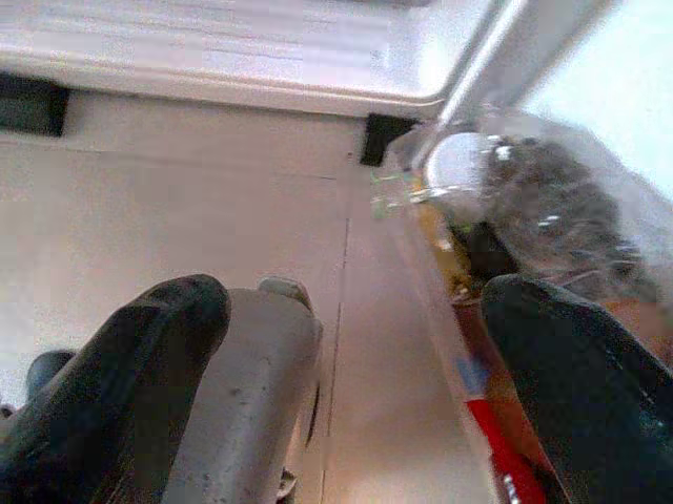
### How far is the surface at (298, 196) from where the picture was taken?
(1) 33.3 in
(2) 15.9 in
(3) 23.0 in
3

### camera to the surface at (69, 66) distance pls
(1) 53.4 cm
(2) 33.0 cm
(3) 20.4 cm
1

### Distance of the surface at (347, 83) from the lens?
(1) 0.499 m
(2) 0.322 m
1

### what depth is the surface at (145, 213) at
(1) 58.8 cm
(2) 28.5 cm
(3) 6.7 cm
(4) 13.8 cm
1

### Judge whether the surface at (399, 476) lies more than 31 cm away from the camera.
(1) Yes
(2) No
1

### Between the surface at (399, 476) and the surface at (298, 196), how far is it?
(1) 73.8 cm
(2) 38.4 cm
2

